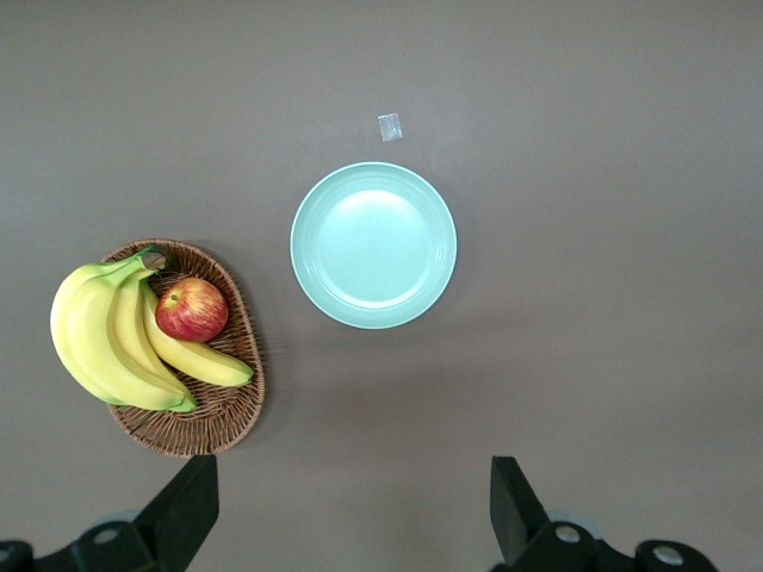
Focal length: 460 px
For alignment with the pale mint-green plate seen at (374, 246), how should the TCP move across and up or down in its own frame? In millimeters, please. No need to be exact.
3 mm left, then 82 mm up
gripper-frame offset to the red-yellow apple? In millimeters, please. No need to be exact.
207 mm left, then 9 mm up, then 356 mm forward
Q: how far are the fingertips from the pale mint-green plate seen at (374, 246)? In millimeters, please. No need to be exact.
about 420 mm
